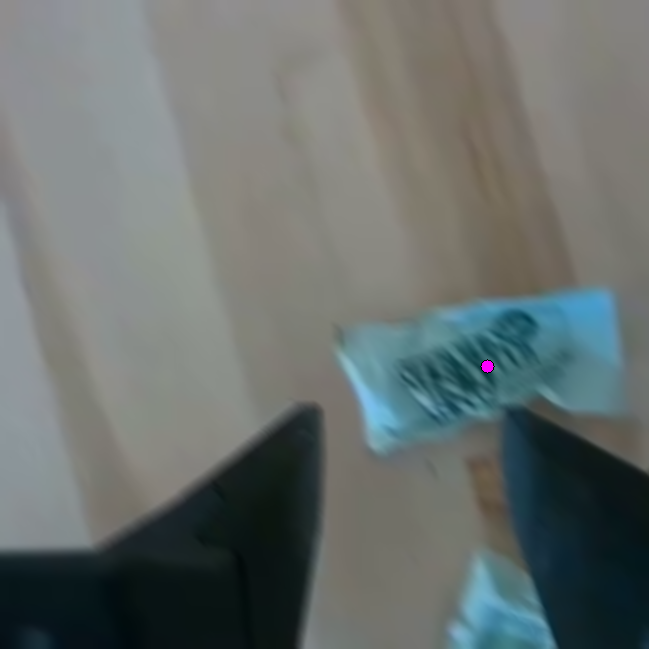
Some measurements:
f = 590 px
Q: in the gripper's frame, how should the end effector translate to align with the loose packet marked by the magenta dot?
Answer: The offset is 0.7 inches right and 0.2 inches up.
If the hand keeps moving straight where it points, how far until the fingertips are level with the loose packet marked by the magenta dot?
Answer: The loose packet marked by the magenta dot: 0.7 inches.
